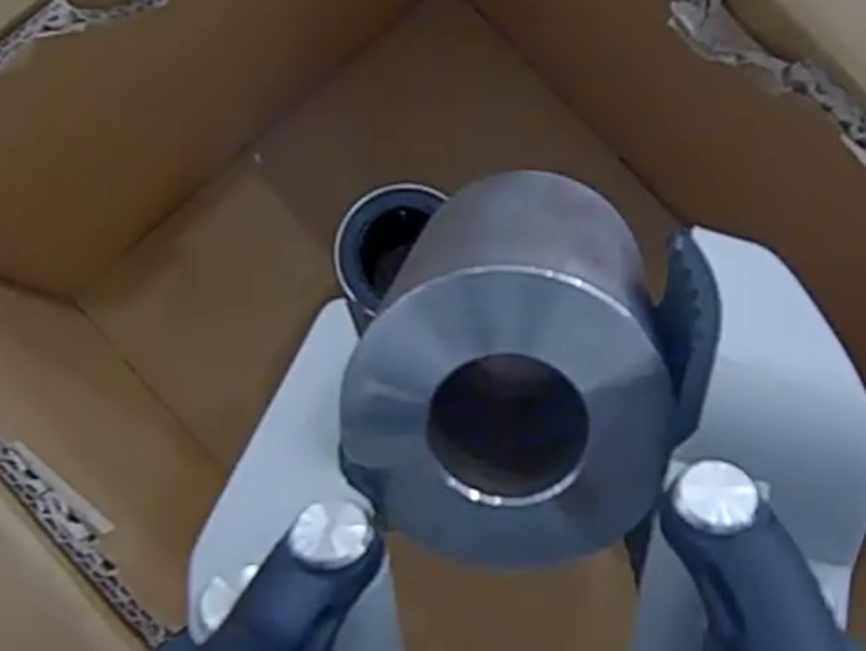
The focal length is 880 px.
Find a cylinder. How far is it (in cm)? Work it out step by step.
Location: (505, 403)
Endpoints: (346, 370), (667, 370)
Span in pixels = 667 − 346 = 321 px
Actual span ≈ 3.5 cm
Distance from the camera = focal length × actual span ÷ span in pixels = 880 × 3.5 ÷ 321 = 9.6 cm
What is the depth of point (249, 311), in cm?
36.8
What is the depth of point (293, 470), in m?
0.101
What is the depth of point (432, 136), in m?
0.384
